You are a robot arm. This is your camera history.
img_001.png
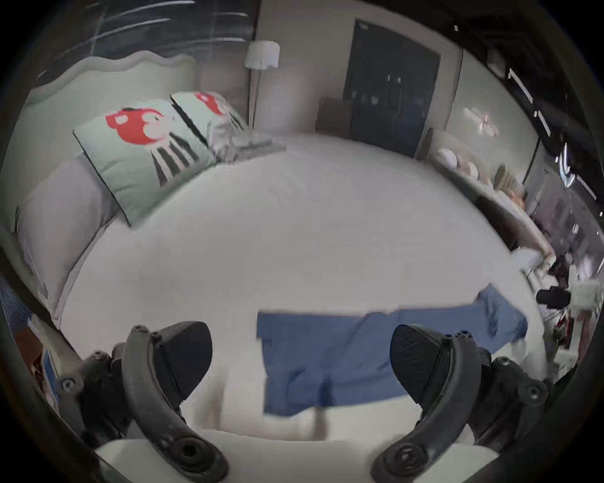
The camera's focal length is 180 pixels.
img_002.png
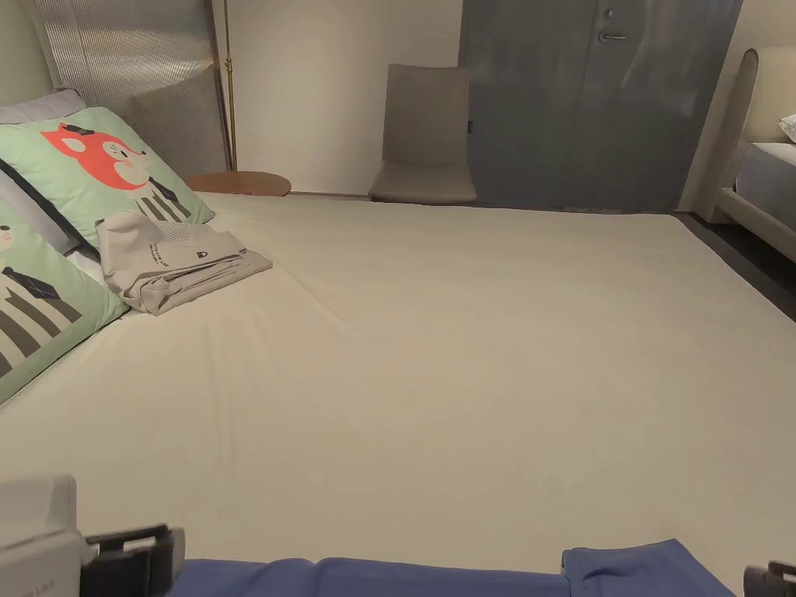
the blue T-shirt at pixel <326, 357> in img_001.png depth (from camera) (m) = 0.196
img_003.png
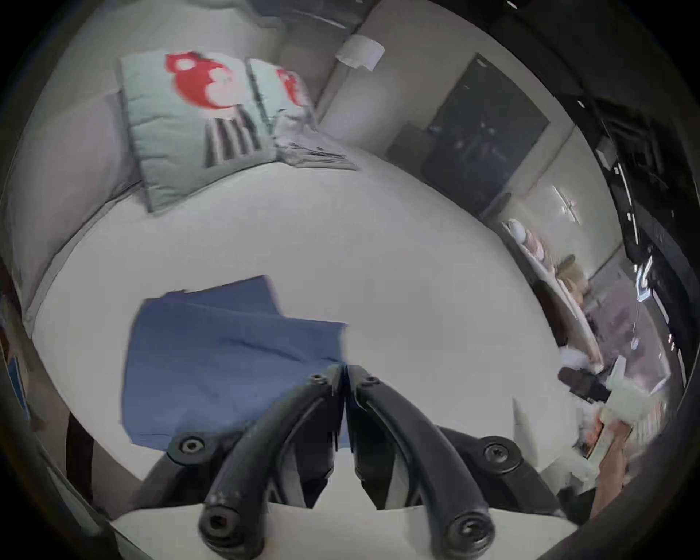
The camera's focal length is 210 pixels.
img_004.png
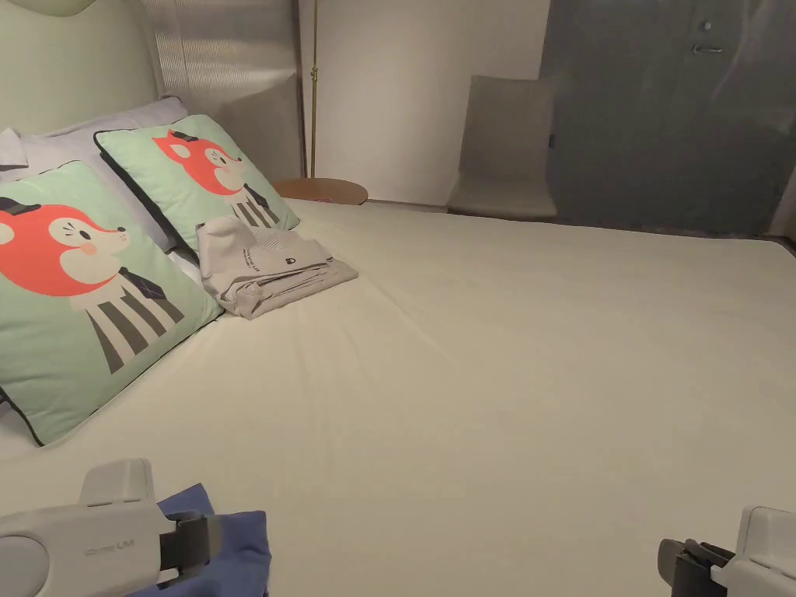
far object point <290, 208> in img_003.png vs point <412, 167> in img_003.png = point <412, 167> in img_003.png
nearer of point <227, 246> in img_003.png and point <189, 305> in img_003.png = point <189, 305> in img_003.png
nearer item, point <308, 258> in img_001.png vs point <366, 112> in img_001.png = point <308, 258> in img_001.png
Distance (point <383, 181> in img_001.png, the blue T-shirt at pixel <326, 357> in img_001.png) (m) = 0.666
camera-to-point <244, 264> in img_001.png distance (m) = 0.293
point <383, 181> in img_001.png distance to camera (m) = 0.650
